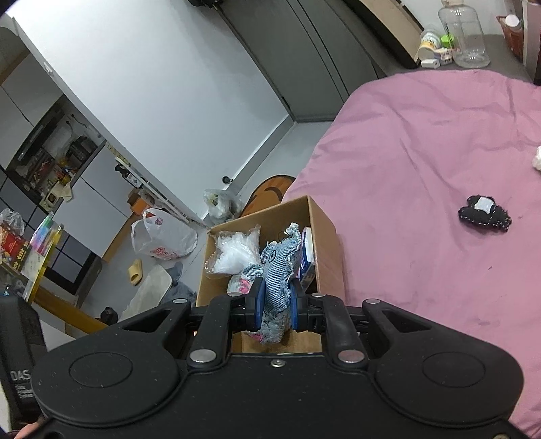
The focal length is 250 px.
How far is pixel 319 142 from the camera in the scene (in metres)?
0.50

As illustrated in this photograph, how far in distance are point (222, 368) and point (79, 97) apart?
1.26 m

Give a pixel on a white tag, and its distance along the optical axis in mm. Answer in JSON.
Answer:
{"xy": [484, 204], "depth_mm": 222}

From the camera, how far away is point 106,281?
5.973ft

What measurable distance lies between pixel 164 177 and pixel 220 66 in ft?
2.27

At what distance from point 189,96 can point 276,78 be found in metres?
0.57

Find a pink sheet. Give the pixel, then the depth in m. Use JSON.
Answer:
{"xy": [423, 162], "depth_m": 0.322}

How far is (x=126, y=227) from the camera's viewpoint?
6.822 ft

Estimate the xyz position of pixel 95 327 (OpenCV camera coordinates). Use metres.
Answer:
(-0.701, 0.404, 0.720)

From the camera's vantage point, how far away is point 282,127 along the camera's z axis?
157.6 centimetres

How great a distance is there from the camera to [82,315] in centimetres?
69.5

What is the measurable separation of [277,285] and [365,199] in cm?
26.7

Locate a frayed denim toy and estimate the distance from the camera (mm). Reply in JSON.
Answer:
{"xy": [281, 267], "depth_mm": 135}

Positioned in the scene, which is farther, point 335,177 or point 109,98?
point 109,98

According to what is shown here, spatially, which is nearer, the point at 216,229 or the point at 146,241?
the point at 216,229

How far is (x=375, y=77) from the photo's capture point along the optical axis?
3.283 feet

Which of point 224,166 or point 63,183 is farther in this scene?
point 63,183

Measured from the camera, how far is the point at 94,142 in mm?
1890

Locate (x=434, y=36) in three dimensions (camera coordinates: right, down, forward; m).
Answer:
(0.504, -0.600, 0.523)

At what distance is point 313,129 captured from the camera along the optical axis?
147.2 cm
